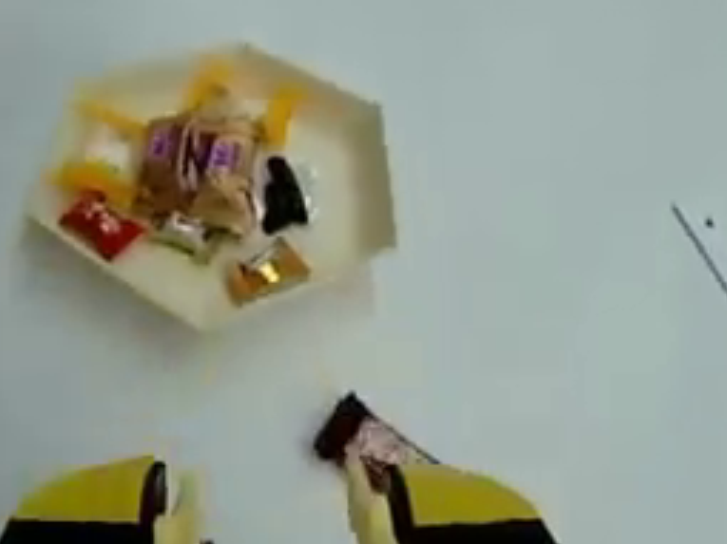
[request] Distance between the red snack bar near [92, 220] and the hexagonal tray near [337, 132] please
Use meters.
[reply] 0.172
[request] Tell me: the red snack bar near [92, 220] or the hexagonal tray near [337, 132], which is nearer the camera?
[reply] red snack bar
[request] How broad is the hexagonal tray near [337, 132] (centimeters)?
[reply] 20.5
